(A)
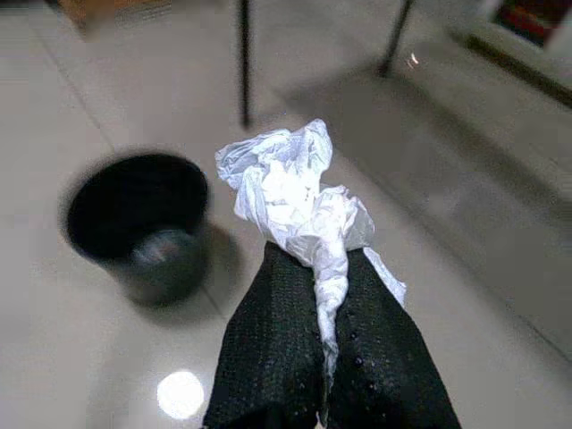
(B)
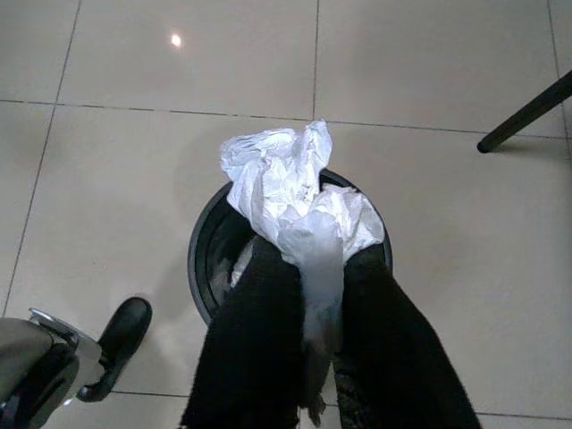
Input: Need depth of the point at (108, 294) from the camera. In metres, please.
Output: 0.655
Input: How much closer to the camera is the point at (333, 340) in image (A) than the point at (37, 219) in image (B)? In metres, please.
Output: 0.620
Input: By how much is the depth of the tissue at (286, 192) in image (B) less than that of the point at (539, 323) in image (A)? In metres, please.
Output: 0.745
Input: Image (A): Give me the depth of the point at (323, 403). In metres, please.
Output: 0.062
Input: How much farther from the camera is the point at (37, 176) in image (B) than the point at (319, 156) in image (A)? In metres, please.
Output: 0.602
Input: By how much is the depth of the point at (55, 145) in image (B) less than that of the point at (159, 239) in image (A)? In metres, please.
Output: 0.108
